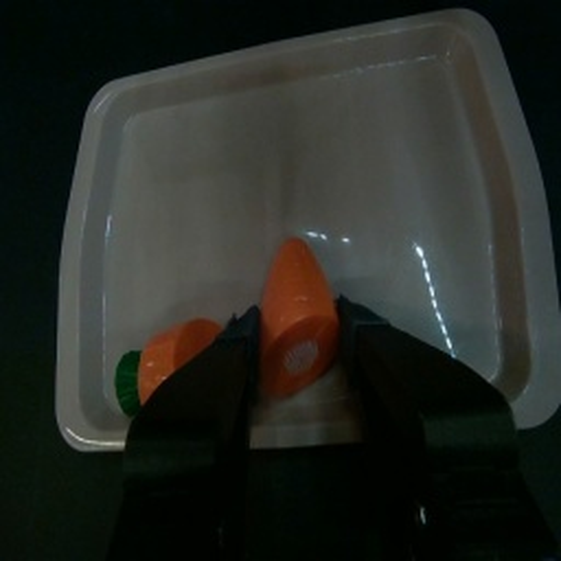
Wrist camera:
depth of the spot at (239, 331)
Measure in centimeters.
12

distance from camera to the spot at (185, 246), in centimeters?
17

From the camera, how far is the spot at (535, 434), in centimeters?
13

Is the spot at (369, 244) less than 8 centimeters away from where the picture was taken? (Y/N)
N.

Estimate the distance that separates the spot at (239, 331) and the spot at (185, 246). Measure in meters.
0.07

